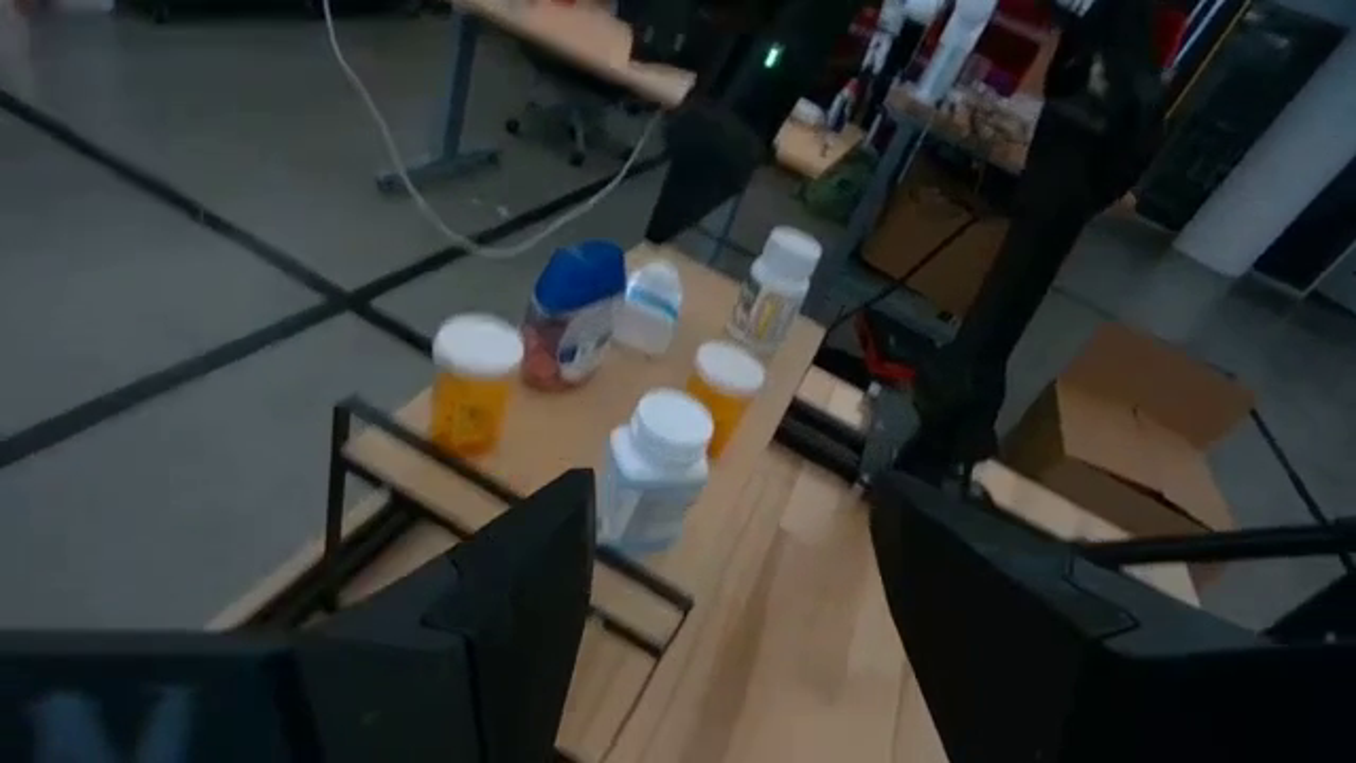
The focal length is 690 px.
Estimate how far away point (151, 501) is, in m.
1.34
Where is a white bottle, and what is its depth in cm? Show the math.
Pixel: (651, 477)
Opposite edges: (606, 459), (701, 486)
Apparent size = √((701 - 606)² + (486 - 459)²) = 99 px
Actual size ≈ 5.0 cm
Distance = focal length × actual size / apparent size = 690 × 5.0 / 99 = 34.8 cm
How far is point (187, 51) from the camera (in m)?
2.93
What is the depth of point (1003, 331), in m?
0.62
